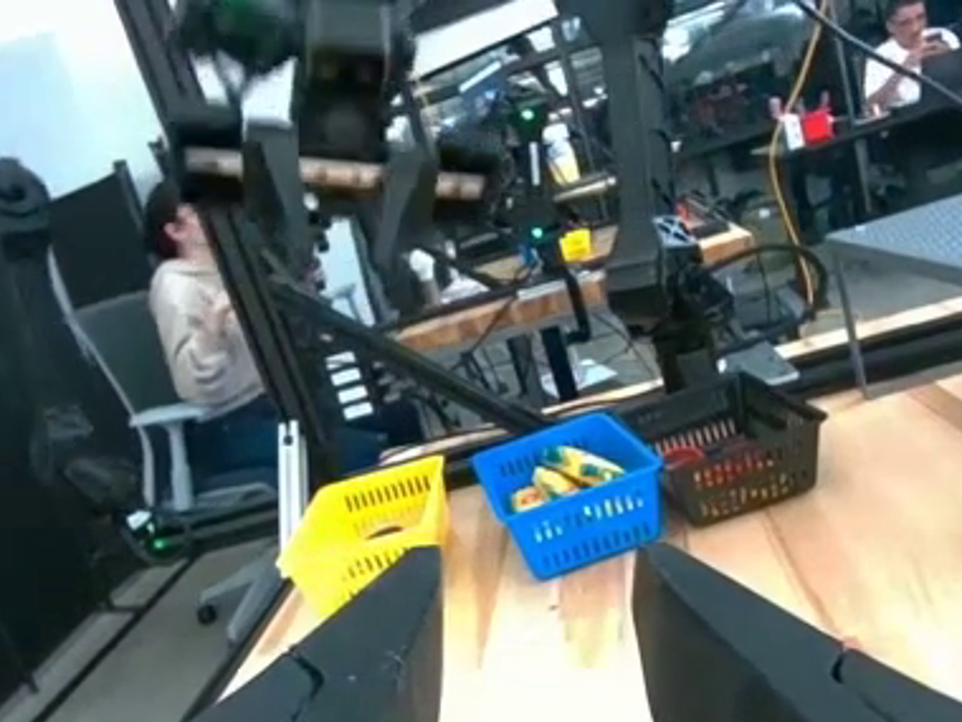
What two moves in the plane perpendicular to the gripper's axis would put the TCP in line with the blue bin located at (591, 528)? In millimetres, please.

Right by 63mm, down by 183mm.

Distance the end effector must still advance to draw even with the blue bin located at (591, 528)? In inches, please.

15.6in.

